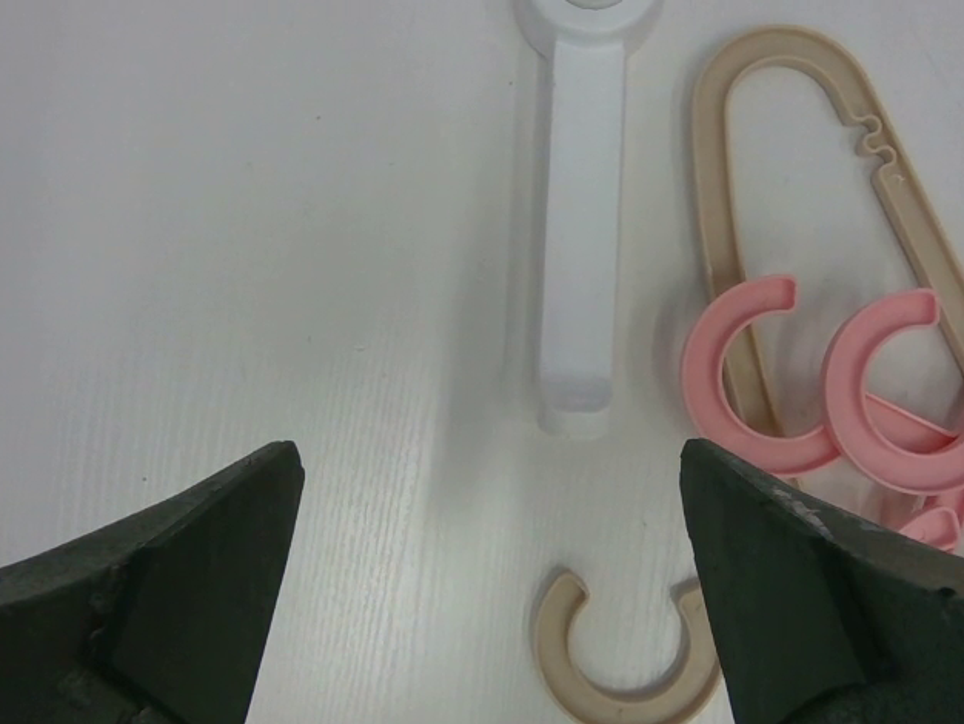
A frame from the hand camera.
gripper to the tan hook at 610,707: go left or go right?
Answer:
Right
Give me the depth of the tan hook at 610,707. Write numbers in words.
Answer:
Twenty-seven centimetres
